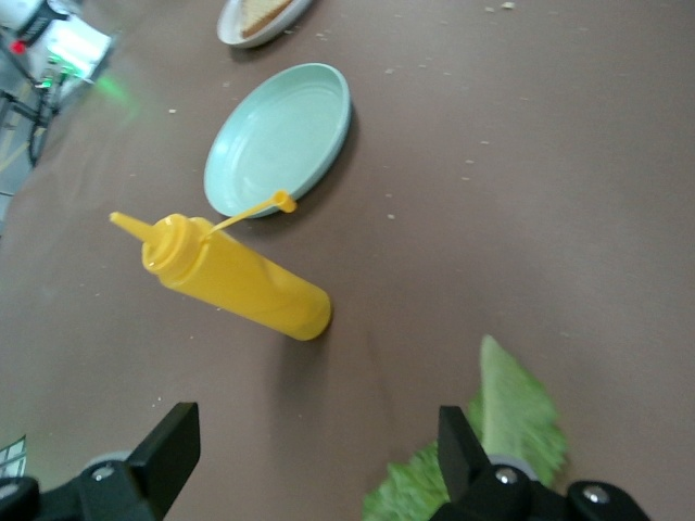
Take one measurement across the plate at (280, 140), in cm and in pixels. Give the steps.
Actual size ≈ 19.5 cm
Edges: (214, 207), (343, 77)
Size in the image = √((343 − 214)² + (207 − 77)²) = 183 px
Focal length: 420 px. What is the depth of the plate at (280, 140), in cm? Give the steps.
Distance = focal length × actual size / size in the image = 420 × 19.5 / 183 = 44.8 cm
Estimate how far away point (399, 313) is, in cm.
31.7
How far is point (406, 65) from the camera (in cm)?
42.6
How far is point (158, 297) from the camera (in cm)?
49.6
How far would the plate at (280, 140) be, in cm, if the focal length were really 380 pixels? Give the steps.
Distance = focal length × actual size / size in the image = 380 × 19.5 / 183 = 40.5 cm
